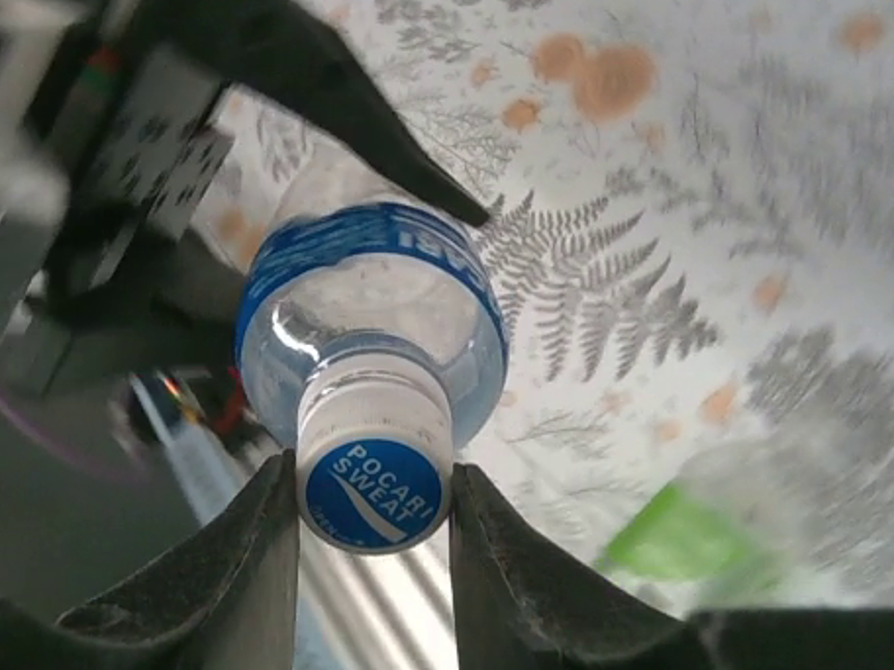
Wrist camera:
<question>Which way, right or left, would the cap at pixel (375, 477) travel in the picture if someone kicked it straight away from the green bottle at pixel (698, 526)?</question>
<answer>Left.</answer>
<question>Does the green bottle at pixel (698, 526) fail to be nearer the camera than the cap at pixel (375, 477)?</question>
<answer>Yes.</answer>
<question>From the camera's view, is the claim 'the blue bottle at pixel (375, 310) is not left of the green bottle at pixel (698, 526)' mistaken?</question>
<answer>Yes.</answer>
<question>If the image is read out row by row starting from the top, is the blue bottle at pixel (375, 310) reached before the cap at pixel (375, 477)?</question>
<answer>Yes.</answer>
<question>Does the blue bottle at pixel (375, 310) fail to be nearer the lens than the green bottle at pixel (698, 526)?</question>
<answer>No.</answer>
